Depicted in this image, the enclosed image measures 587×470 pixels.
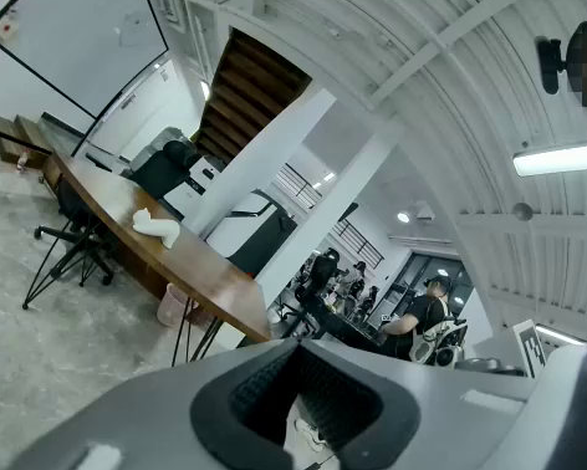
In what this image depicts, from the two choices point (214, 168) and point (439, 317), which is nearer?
point (439, 317)

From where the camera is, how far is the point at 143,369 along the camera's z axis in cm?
70.2

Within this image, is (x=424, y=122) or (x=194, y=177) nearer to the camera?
(x=424, y=122)

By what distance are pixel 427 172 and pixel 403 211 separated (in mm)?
5242

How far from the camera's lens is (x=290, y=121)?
1.781 metres

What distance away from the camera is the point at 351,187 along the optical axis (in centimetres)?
166.4

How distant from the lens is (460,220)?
206.6 centimetres

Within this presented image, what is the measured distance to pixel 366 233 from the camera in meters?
6.962

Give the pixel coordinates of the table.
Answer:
(192, 271)

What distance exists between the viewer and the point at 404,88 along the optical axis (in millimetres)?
1447

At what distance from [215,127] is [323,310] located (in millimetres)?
3414

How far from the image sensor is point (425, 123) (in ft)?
5.257

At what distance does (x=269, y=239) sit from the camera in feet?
6.405

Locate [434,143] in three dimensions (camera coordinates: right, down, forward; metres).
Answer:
(1.567, -1.056, 1.711)

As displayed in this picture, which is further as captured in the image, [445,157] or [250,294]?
[445,157]

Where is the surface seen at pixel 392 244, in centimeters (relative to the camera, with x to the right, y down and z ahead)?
(409.2, 34.5, 721.1)

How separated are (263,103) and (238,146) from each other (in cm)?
99.6

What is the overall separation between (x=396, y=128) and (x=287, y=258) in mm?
1818
